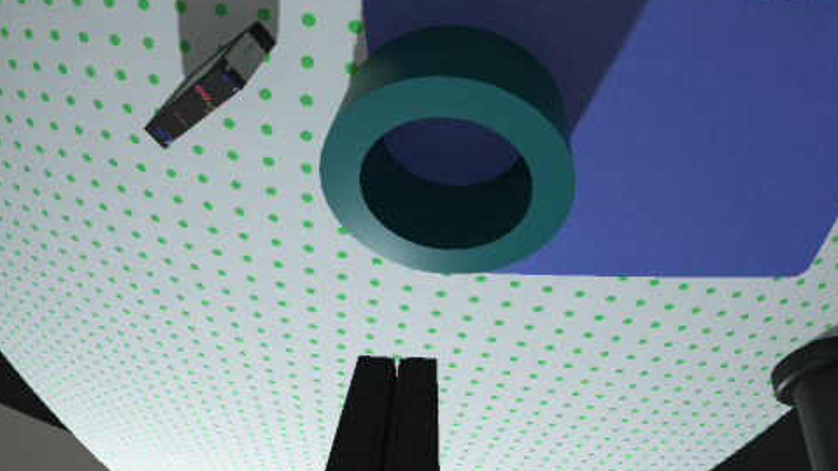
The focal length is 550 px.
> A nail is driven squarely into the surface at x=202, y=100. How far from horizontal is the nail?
around 90 deg
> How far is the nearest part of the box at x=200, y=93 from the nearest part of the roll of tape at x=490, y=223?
around 4.1 cm
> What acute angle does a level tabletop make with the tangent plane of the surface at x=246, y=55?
around 90 deg
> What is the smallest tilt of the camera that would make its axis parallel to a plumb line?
around 46 deg
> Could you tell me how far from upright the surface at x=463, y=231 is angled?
around 0 deg
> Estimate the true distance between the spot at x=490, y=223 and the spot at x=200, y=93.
around 14.9 cm
